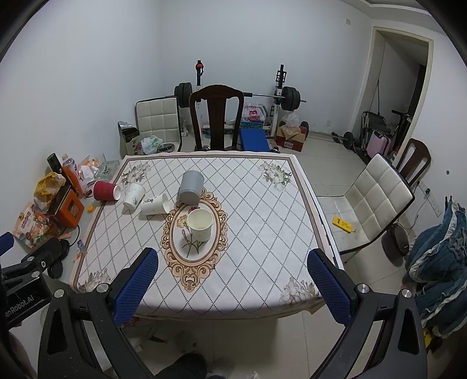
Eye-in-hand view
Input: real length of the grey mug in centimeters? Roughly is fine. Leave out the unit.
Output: 13
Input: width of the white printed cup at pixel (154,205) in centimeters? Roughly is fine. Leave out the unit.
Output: 6
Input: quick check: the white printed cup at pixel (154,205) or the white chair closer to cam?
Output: white printed cup
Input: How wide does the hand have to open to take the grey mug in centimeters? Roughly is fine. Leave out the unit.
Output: 8
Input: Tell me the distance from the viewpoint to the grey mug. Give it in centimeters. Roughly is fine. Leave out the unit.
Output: 60
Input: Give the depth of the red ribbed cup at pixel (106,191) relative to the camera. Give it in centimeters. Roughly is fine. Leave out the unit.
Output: 60
